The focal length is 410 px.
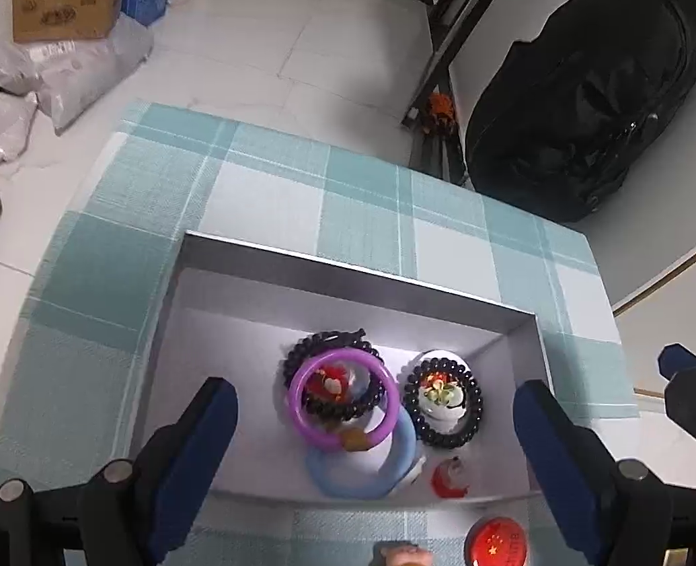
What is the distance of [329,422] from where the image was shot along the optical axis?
188 millimetres

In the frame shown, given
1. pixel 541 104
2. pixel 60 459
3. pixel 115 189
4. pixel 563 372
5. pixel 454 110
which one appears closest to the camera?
pixel 60 459

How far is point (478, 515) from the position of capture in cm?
19.7

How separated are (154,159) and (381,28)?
164.4 cm

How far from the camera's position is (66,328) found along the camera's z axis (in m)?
0.172

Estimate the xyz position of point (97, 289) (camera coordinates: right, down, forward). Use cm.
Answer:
(-13.2, 0.3, 18.9)

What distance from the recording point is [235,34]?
3.693ft

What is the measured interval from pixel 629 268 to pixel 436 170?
25.54 inches

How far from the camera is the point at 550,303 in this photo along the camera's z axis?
1.018ft

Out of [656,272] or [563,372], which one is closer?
[563,372]

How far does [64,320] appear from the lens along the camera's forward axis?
0.174m

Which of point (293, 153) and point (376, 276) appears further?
point (293, 153)

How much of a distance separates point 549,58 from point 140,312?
55.5 centimetres

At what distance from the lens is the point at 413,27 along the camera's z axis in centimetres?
166.5

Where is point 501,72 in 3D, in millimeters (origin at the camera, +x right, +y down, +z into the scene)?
(247, -345, 581)

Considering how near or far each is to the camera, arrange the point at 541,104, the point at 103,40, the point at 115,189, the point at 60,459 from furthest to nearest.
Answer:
the point at 103,40 → the point at 541,104 → the point at 115,189 → the point at 60,459

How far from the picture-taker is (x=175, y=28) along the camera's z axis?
1044 mm

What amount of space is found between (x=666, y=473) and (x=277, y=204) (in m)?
1.237

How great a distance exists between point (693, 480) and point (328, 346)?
54.78 inches

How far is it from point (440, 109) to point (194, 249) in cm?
109.0

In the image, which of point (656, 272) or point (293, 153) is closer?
point (293, 153)

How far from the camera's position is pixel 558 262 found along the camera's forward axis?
34.3 centimetres

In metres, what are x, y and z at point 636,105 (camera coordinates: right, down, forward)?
(0.328, -0.206, 0.359)
